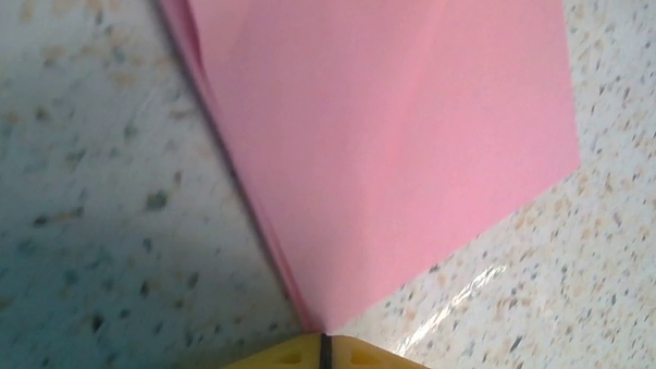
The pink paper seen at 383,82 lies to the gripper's right.
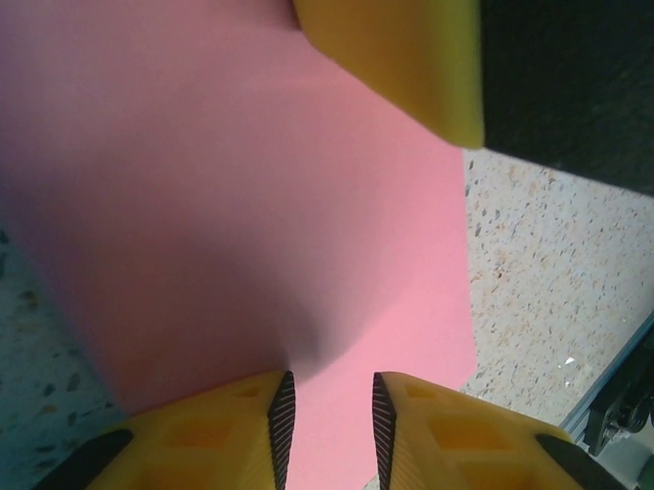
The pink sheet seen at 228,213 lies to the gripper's left.
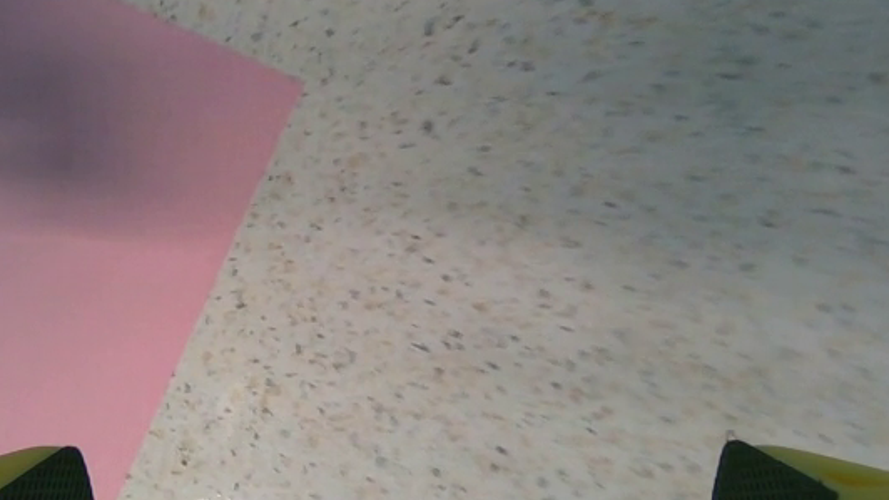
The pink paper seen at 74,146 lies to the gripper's left.
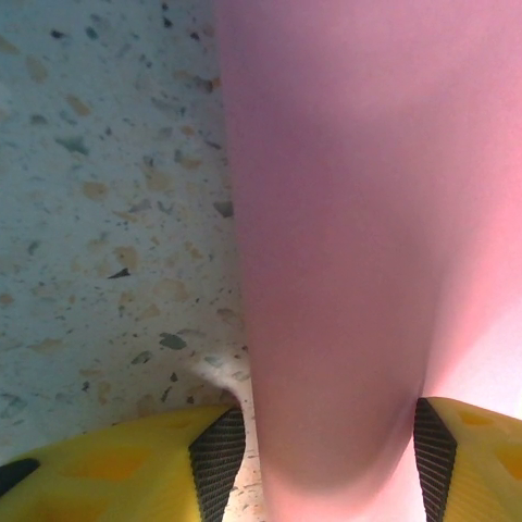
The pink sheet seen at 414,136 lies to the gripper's right.
